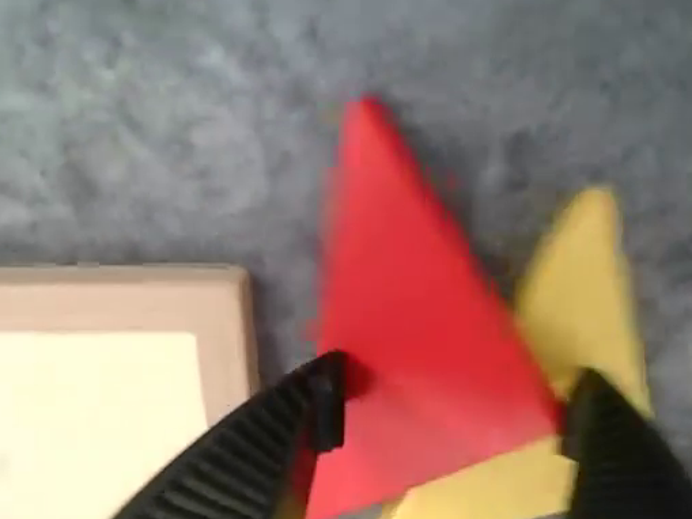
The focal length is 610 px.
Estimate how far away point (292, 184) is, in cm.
11.4
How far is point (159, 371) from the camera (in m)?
0.125
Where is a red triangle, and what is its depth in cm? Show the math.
Location: (446, 387)
Endpoints: (319, 311), (513, 324)
Apparent size = sqrt((513 - 319)^2 + (324 - 311)^2) = 194 px
True size ≈ 3.8 cm
Distance from the camera = focal length * true size / apparent size = 610 * 3.8 / 194 = 11.9 cm
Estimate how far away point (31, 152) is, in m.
0.113
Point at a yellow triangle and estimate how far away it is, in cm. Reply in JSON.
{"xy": [574, 302], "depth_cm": 11.7}
